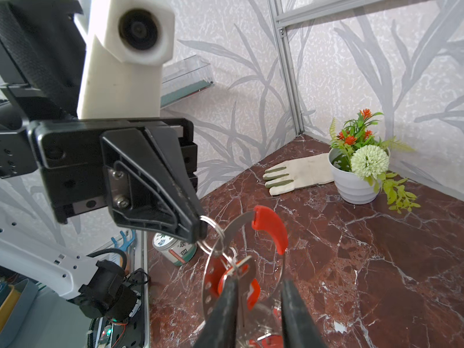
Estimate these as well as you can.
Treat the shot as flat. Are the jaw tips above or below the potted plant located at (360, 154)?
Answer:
The jaw tips appear below the potted plant located at (360, 154) in the shot.
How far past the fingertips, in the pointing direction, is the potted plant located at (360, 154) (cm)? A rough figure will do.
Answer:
Only counting the approach direction, the potted plant located at (360, 154) is forward of the fingertip plane by 30cm.
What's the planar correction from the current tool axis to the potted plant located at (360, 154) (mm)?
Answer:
To line the gripper up with the potted plant located at (360, 154) in its own frame, it should move 206mm right and 50mm down.
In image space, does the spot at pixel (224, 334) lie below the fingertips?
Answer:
Yes.
